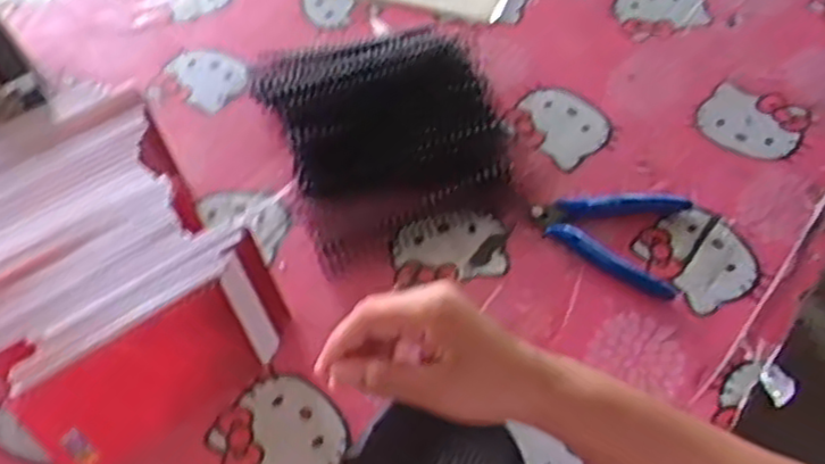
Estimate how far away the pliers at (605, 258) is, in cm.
56.1
